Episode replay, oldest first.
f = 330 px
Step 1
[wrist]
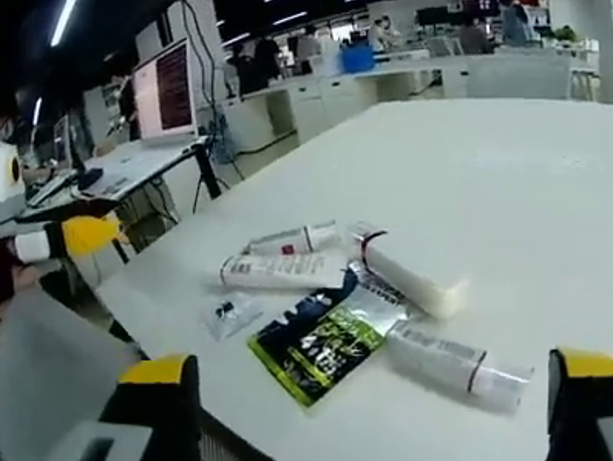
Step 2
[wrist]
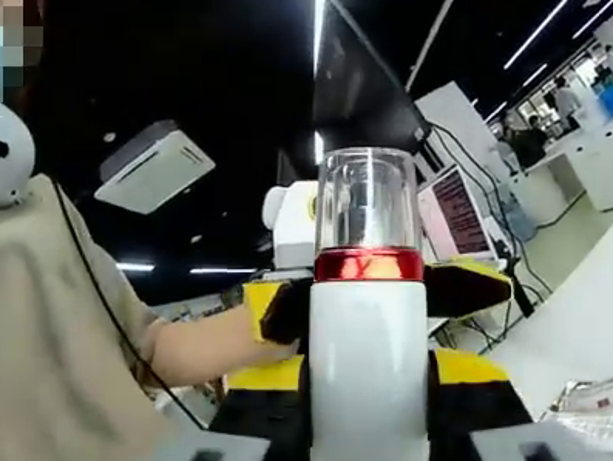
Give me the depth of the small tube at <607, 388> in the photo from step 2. 21.4 centimeters
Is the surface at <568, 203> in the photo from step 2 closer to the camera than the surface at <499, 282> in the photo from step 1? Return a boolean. False
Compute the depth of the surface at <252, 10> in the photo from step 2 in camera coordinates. 186.7 centimeters
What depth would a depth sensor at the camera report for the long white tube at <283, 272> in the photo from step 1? 38.0 centimeters
